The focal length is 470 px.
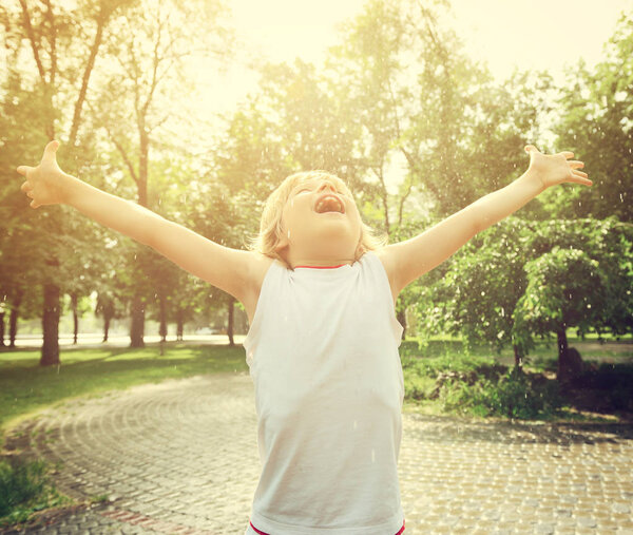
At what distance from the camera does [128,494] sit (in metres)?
5.24

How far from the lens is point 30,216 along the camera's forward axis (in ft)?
16.4

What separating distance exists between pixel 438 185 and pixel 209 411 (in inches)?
442

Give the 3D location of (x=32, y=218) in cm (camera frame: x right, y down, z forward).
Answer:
(-303, -52, 505)

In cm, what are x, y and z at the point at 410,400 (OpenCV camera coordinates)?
(206, 290, 1036)

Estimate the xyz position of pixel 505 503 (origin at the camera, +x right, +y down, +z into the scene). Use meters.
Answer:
(1.89, 2.36, 4.73)

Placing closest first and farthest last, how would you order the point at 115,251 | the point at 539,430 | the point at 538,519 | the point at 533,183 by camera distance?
1. the point at 533,183
2. the point at 538,519
3. the point at 539,430
4. the point at 115,251

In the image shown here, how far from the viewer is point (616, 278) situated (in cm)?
830

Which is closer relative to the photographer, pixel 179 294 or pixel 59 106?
pixel 59 106

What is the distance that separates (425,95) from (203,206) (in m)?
11.3

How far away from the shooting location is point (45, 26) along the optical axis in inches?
237

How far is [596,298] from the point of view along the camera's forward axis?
321 inches

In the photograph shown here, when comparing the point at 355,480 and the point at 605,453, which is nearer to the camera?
the point at 355,480

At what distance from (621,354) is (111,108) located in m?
21.2

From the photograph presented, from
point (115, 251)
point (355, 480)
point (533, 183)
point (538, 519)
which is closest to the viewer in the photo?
point (355, 480)

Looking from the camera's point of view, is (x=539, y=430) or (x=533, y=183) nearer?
(x=533, y=183)

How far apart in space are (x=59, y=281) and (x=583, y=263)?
9.73m

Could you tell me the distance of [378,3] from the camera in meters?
17.0

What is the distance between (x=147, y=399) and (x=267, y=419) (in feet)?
36.3

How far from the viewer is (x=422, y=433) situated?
768 centimetres

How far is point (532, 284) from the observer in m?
7.85

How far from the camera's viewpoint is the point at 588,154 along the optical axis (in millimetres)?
13133

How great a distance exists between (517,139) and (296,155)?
32.7 ft
